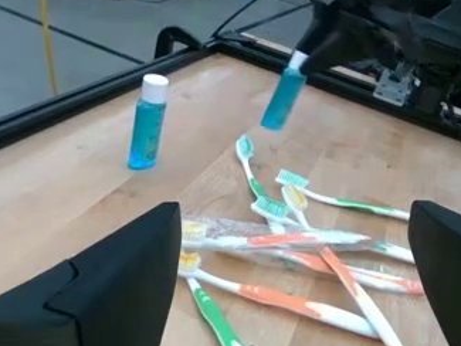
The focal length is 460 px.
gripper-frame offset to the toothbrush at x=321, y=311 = 40 millimetres right, 174 millimetres down, 170 millimetres forward
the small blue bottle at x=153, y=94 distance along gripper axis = 305 millimetres
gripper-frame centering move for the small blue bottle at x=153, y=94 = 98 millimetres left, 49 millimetres down
